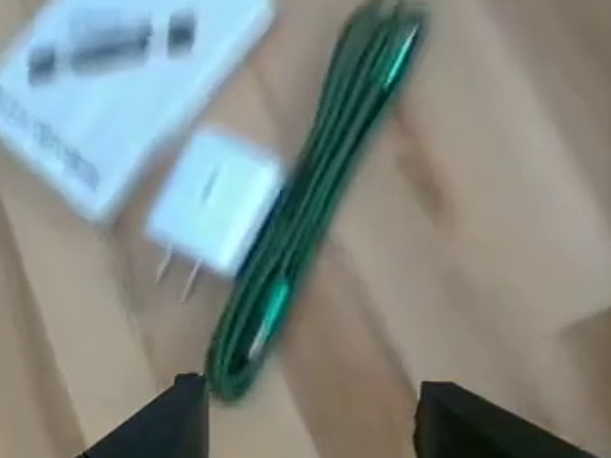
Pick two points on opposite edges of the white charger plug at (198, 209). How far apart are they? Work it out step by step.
Actual size ≈ 3.9 cm
Opposite edges: (163, 191), (255, 239)
Size in pixels = √((255 - 163)² + (239 - 191)²) = 104 px
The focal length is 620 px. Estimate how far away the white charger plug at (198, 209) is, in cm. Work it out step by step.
Depth = focal length × actual size / size in pixels = 620 × 3.9 / 104 = 23.2 cm
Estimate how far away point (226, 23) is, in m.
0.254
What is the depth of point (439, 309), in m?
0.235
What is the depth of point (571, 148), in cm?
23.2
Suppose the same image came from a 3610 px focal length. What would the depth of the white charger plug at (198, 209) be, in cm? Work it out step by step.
Depth = focal length × actual size / size in pixels = 3610 × 3.9 / 104 = 135.4 cm
